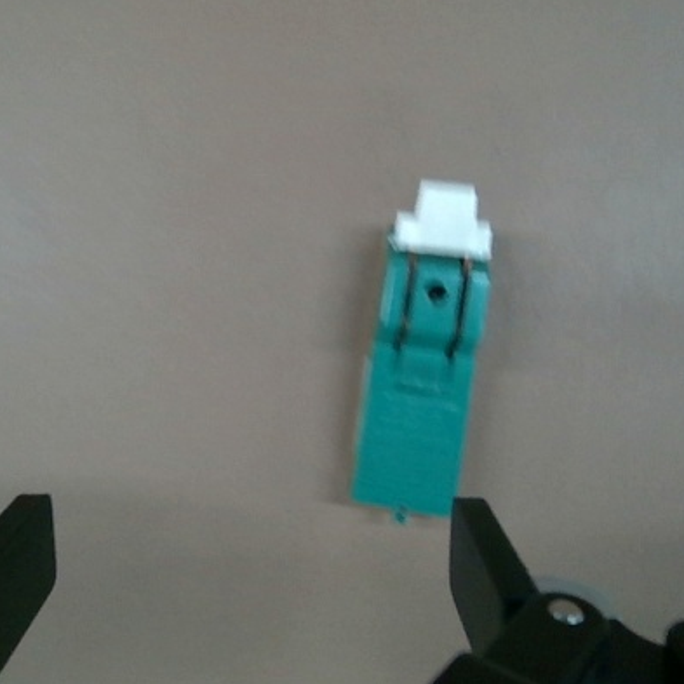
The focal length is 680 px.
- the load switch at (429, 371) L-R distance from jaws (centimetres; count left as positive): -6.6
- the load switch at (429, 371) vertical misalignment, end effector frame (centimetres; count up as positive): 1.4
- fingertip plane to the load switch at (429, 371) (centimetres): 12.0
